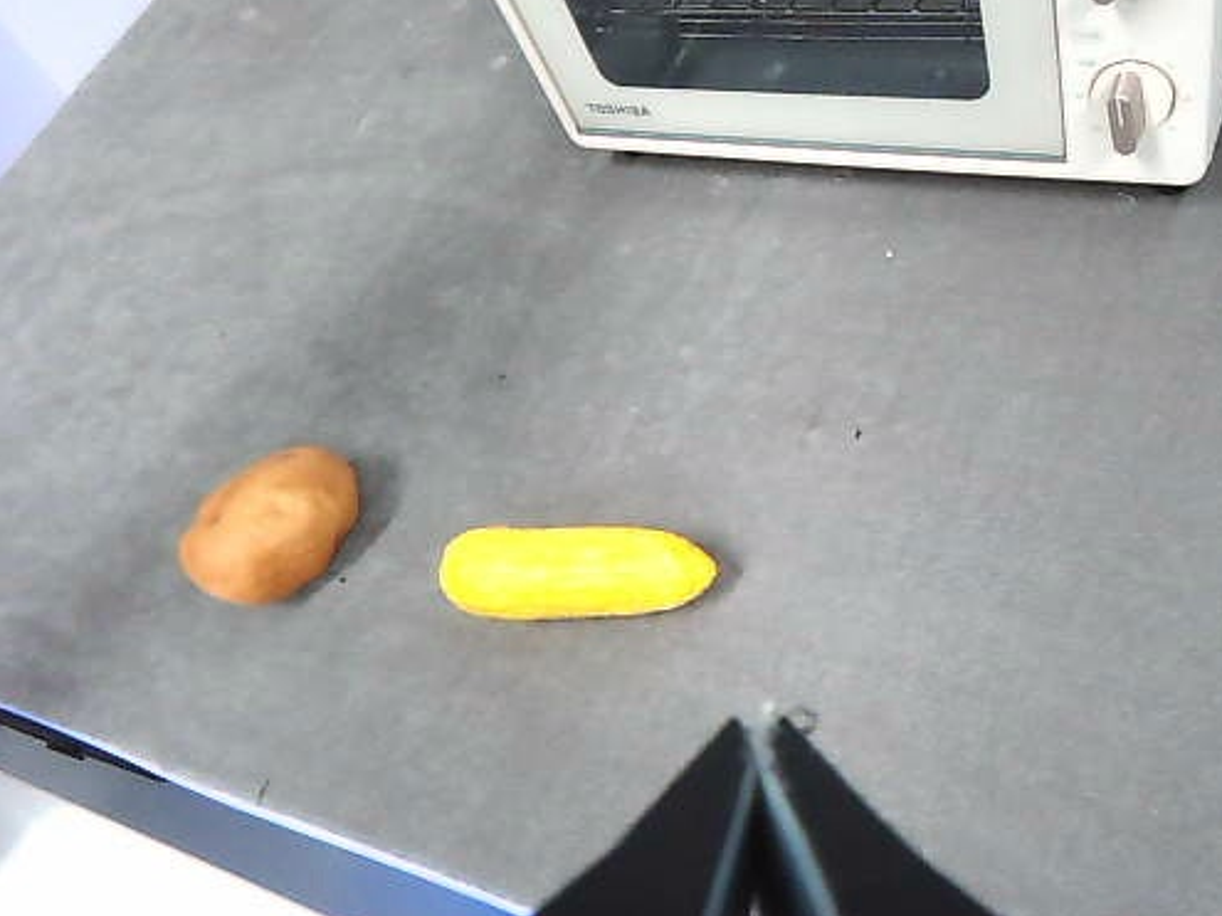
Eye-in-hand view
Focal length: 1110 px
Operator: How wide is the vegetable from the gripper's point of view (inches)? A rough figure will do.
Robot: To fit around the vegetable, the fingers should spread 3 inches.
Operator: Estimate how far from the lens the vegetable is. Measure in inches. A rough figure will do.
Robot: The range from the camera to the vegetable is 22 inches.
